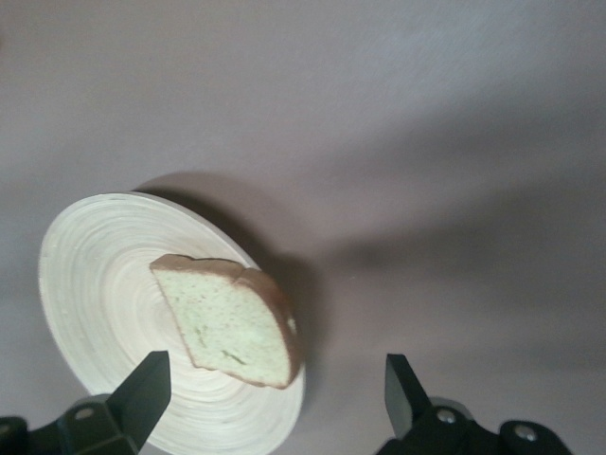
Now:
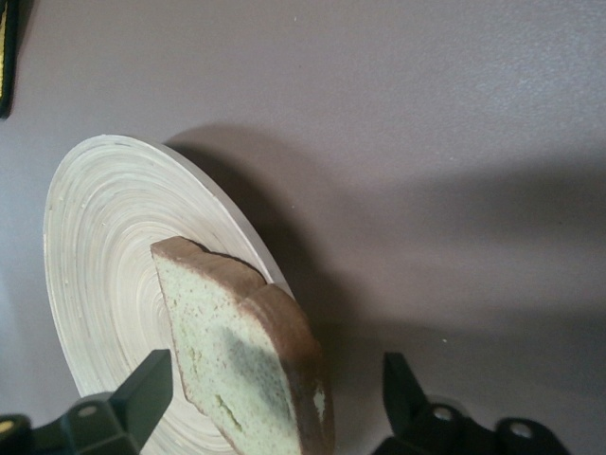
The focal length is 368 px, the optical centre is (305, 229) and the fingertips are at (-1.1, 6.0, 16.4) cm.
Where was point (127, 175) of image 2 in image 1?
[118, 219]
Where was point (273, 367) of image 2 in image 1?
[262, 311]
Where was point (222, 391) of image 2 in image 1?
[228, 344]
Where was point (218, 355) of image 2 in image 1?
[221, 321]
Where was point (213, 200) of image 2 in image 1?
[199, 225]
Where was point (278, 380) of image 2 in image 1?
[267, 317]
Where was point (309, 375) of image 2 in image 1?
[283, 310]
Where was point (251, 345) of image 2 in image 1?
[246, 304]
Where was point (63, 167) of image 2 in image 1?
[58, 222]
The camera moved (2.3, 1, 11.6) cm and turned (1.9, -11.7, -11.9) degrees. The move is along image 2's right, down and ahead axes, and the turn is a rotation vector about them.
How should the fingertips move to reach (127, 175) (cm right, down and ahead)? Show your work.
Same point in image 1: (118, 219)
Lens distortion: small
With the camera's turn undone = (118, 219) rotated by (-1.9, 11.7, 11.9) degrees = (209, 203)
Shift in x = 209 - 127 = 82 px
Pixels from centre = 209 - 305 = -96 px
Depth = (focal length * move right - pixels from centre * move ahead) / shift = (368 * 2.3 - (-96) * 11.6) / 82 = (846.4 - (-1113.6)) / 82 = 1960 / 82 = 23.9 cm
Right of the camera = (x - centre x) * depth / focal length = (127 - 305) * 23.9 / 368 = -11.6 cm
Down from the camera = (y - centre y) * depth / focal length = (175 - 229) * 23.9 / 368 = -3.5 cm
Offset = (right, down, depth) - fingertips = (-11.6, -3.5, 23.9) - (-1.1, 6.0, 16.4) = (-10.5, -9.5, 7.5) cm
Would the fingertips close on that exact spot? no
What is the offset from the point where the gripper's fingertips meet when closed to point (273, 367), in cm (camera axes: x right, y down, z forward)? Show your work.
Same point in image 1: (262, 311)
Lens distortion: small
With the camera's turn undone = (262, 311) rotated by (-1.9, 11.7, 11.9) degrees = (320, 320)
Shift in x = 320 - 273 = 47 px
Pixels from centre = 320 - 305 = 15 px
Depth = (focal length * move right - pixels from centre * move ahead) / shift = (368 * 2.3 - 15 * 11.6) / 47 = (846.4 - 174) / 47 = 672.4 / 47 = 14.3 cm
Right of the camera = (x - centre x) * depth / focal length = (273 - 305) * 14.3 / 368 = -1.2 cm
Down from the camera = (y - centre y) * depth / focal length = (367 - 229) * 14.3 / 368 = 5.4 cm
Offset = (right, down, depth) - fingertips = (-1.2, 5.4, 14.3) - (-1.1, 6.0, 16.4) = (-0.1, -0.6, -2.1) cm
Would the fingertips close on that exact spot? yes
